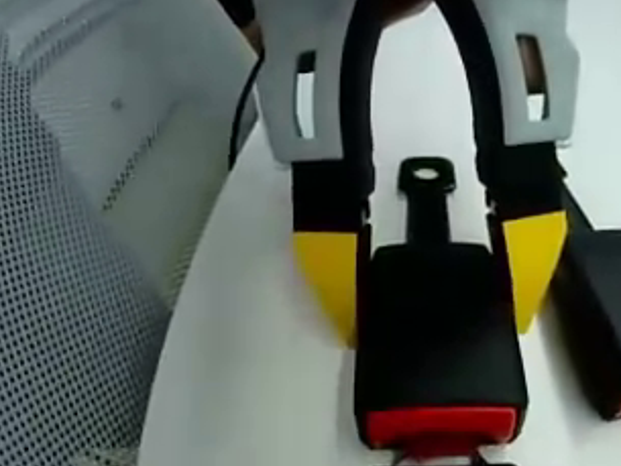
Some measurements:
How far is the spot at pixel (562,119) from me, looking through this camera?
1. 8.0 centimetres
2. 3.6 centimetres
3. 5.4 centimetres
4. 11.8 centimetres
4. 11.8 centimetres
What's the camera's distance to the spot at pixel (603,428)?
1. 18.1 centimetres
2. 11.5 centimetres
2. 11.5 centimetres
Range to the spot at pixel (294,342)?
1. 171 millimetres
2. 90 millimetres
1. 171 millimetres
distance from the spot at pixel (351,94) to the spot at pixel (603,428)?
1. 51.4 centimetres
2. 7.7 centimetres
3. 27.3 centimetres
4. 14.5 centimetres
4. 14.5 centimetres
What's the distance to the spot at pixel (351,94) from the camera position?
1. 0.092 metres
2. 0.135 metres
2. 0.135 metres
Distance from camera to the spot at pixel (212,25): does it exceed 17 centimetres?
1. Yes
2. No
1. Yes
